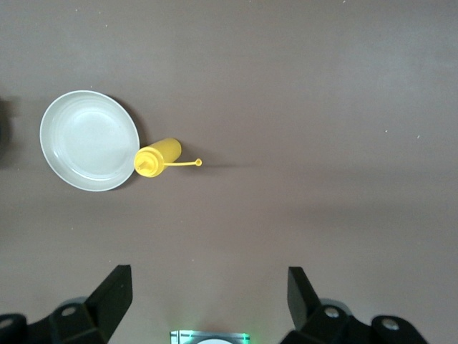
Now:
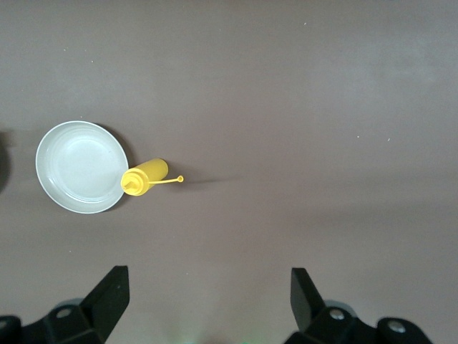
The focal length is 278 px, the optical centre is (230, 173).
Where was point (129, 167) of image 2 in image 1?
[141, 145]
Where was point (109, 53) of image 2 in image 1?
[126, 18]
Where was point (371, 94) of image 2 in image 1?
[405, 86]
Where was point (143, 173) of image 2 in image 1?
[158, 153]
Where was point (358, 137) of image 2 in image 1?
[387, 131]
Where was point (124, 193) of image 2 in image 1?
[133, 173]
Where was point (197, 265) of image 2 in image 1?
[204, 252]
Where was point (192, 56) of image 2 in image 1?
[216, 29]
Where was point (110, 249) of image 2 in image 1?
[114, 229]
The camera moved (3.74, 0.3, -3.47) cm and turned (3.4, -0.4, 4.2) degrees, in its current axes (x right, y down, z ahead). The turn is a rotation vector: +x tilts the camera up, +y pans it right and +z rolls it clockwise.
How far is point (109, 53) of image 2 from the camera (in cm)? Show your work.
Match in image 1: (126, 18)
Lens distortion: small
Without the rotation = (126, 18) rotated by (-3.4, 0.4, -4.2) degrees = (121, 47)
Disparity in x = 121 - 109 = 12 px
Pixels from centre = 121 - 230 = -109 px
Depth = (focal length * move right - pixels from centre * move ahead) / disparity = (278 * 3.74 - (-109) * (-3.47)) / 12 = (1039.72 - 378.23) / 12 = 661.49 / 12 = 55.1 cm
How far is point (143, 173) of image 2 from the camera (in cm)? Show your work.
Match in image 1: (158, 153)
Lens distortion: small
Without the rotation = (158, 153) rotated by (-3.4, 0.4, -4.2) degrees = (160, 175)
Disparity in x = 160 - 143 = 17 px
Pixels from centre = 160 - 230 = -70 px
Depth = (focal length * move right - pixels from centre * move ahead) / disparity = (278 * 3.74 - (-70) * (-3.47)) / 17 = (1039.72 - 242.9) / 17 = 796.82 / 17 = 46.9 cm
